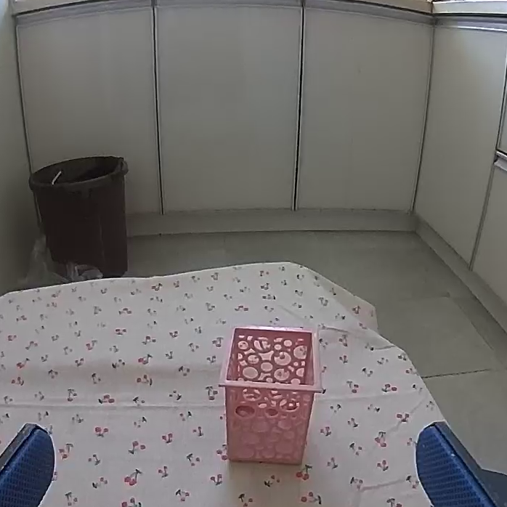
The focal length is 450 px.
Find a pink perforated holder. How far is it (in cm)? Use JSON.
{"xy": [259, 412], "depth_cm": 34.4}
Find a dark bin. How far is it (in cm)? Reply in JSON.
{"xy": [78, 192], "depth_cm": 96.9}
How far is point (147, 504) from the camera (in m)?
0.345
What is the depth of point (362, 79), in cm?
113.1
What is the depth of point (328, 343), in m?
0.521
